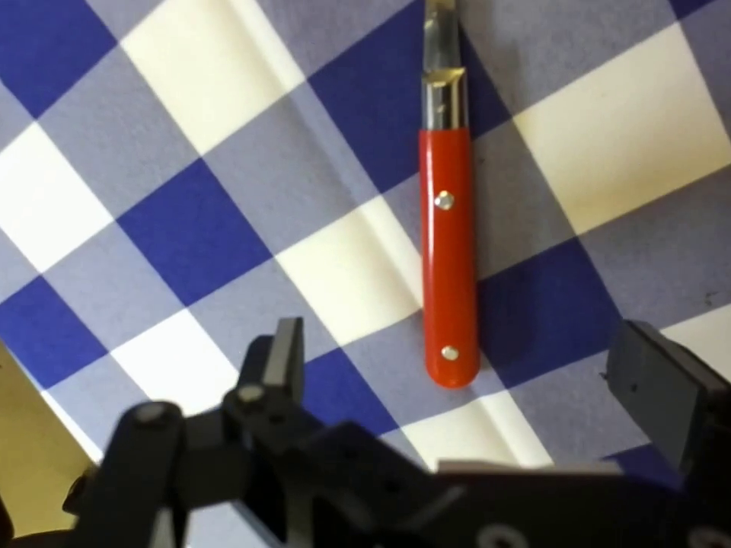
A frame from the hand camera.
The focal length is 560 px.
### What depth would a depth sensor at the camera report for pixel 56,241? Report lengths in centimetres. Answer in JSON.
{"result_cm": 20.7}

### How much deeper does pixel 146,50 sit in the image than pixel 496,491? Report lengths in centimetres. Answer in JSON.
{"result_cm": 7.8}

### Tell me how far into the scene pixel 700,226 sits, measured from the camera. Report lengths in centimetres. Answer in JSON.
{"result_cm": 16.5}

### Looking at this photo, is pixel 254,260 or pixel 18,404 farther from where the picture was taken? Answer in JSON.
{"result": "pixel 18,404"}

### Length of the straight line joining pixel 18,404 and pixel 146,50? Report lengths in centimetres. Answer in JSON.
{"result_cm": 157.1}

